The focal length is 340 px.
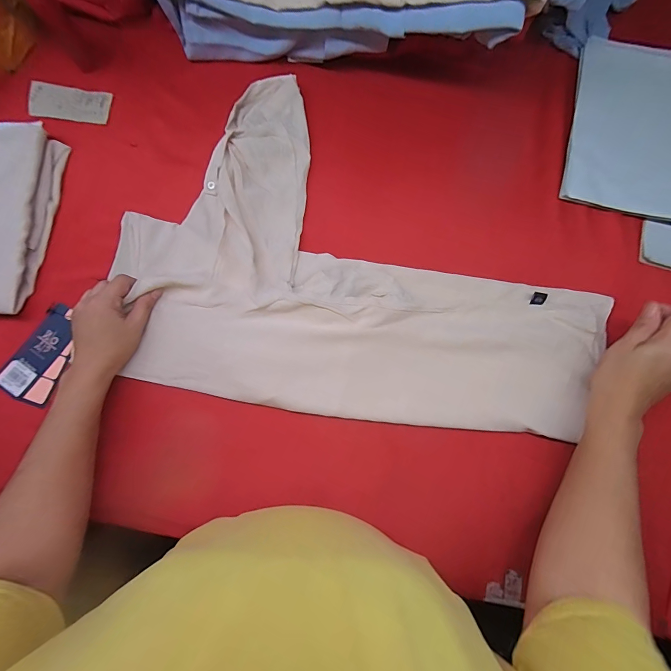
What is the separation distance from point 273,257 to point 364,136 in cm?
22.8

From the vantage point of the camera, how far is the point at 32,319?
16.86 inches

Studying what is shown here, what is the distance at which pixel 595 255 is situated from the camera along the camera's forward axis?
0.465 metres

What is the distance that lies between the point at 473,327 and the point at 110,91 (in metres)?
0.609

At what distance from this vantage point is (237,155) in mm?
451

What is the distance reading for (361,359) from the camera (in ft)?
1.335

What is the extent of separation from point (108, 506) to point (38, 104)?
55.1 centimetres

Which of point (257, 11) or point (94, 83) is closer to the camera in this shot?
point (257, 11)

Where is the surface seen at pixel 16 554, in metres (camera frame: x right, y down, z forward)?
(-0.274, 0.188, 0.292)

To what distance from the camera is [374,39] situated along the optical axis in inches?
17.39

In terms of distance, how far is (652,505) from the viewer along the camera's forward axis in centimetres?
41.6

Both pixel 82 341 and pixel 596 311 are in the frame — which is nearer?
pixel 82 341

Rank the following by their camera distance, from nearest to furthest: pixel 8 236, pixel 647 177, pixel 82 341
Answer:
pixel 82 341 < pixel 8 236 < pixel 647 177

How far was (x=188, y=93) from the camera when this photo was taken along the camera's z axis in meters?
0.505

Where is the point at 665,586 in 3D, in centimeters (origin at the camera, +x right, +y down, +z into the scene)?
(37.4, 28.5, 38.4)

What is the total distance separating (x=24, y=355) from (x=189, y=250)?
9.25 inches

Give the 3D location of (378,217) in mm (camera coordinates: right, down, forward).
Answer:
(64, -175, 503)

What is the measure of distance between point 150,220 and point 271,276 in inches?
7.02

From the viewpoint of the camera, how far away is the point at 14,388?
0.403m

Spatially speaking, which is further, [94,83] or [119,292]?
[94,83]

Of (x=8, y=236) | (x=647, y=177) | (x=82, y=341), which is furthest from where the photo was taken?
(x=647, y=177)

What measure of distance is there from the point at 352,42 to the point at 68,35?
0.382 m

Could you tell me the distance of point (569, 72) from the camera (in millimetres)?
498
